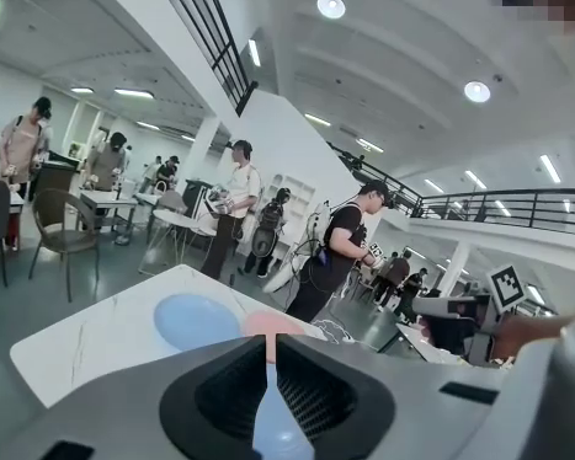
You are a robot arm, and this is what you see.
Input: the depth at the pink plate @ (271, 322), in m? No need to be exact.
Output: 0.6 m
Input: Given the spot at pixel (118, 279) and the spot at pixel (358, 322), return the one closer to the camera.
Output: the spot at pixel (118, 279)
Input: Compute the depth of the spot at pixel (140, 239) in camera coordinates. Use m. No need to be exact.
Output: 2.3 m
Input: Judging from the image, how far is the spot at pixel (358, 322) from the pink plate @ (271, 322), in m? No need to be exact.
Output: 3.2 m
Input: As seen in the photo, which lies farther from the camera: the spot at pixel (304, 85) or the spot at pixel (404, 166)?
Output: the spot at pixel (404, 166)
